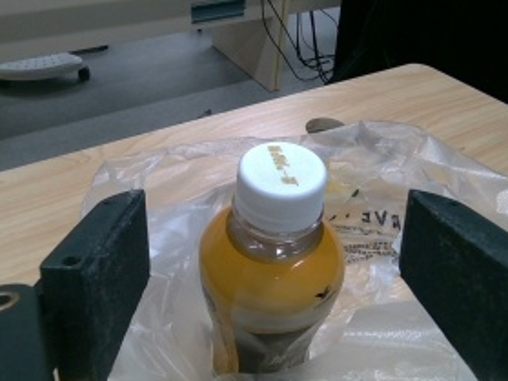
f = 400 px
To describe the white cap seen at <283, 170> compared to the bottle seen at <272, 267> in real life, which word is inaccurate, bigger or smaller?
bigger
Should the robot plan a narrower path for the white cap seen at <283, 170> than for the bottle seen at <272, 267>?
yes
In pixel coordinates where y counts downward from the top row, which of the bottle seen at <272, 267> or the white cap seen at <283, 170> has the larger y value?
the bottle
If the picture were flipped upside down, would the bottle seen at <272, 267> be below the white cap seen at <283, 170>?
no
